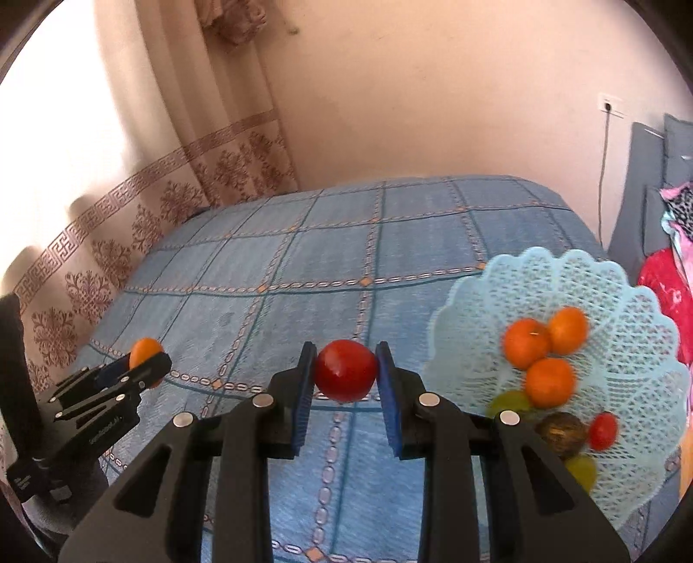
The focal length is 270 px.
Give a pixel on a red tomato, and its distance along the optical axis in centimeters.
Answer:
(345, 370), 10.6 centimeters

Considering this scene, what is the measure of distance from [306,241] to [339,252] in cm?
6.3

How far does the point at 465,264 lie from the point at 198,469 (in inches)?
10.88

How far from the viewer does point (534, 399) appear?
4.86 inches

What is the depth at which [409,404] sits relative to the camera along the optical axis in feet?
0.26

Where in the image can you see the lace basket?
[542,282]

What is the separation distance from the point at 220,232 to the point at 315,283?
0.27 meters

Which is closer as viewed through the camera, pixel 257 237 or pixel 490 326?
pixel 490 326

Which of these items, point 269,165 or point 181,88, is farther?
point 269,165

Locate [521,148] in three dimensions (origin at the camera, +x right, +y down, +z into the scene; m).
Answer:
(0.737, -0.562, 0.815)

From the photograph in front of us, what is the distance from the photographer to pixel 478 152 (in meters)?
0.89

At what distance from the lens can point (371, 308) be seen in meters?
0.25

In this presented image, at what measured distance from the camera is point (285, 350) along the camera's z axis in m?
0.24

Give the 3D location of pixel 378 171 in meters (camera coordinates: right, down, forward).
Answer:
(0.147, -0.483, 1.061)

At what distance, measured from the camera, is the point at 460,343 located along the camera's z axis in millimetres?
167

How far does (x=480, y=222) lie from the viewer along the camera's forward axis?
1.003ft

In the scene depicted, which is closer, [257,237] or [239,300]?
[239,300]

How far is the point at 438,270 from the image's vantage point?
0.27 meters

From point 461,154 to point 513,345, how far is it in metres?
1.02
